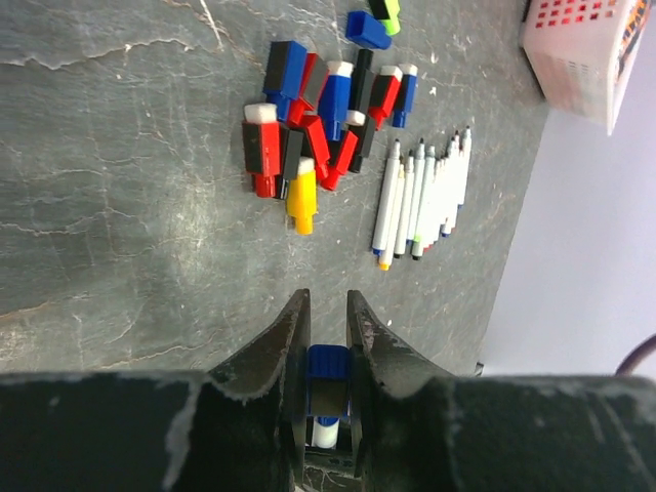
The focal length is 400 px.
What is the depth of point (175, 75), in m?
0.147
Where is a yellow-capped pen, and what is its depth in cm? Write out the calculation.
Location: (301, 199)
Endpoints: (302, 158), (302, 234)
Span in the image = 234 − 158 = 76 px
Real span ≈ 4.2 cm
Distance = focal length × real span / span in the image = 400 × 4.2 / 76 = 22.1 cm
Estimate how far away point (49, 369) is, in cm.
13.7
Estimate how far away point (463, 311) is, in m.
0.584
